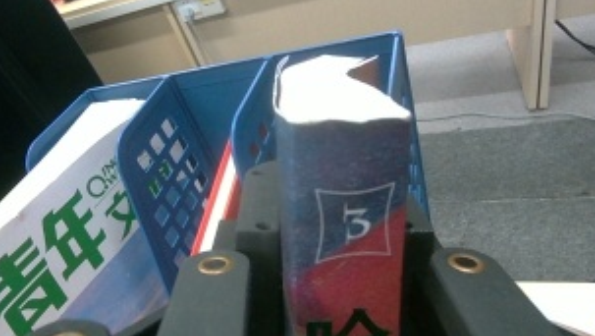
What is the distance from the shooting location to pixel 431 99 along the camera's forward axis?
1.776m

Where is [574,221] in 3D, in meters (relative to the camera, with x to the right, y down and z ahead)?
(0.757, 0.145, 1.198)

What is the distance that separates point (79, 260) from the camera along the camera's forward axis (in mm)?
285

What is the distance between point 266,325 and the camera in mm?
80

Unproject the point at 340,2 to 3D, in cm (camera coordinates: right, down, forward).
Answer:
(14.2, -54.8, 142.0)

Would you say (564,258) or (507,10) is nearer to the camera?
(564,258)

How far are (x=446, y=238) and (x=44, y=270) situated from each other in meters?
1.174

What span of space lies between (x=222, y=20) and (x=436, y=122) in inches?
35.10

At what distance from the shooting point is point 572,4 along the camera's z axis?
1.311 metres

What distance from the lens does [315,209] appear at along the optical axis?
0.215ft

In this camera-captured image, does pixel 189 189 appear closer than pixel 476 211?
Yes

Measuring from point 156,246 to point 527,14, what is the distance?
1.452 m

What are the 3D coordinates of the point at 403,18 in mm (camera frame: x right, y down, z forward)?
(349, -494, 1423)

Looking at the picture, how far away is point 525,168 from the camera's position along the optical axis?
137.6cm

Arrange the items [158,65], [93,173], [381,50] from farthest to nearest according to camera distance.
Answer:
1. [158,65]
2. [93,173]
3. [381,50]

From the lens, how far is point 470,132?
1.568 m

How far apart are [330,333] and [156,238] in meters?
0.235

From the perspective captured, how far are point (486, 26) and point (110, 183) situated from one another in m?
1.411

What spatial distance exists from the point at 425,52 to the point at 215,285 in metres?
2.170

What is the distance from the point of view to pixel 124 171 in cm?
26.0

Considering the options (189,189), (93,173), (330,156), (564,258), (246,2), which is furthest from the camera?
(246,2)

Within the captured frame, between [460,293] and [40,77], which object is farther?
[40,77]

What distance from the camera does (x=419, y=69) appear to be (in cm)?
196.5
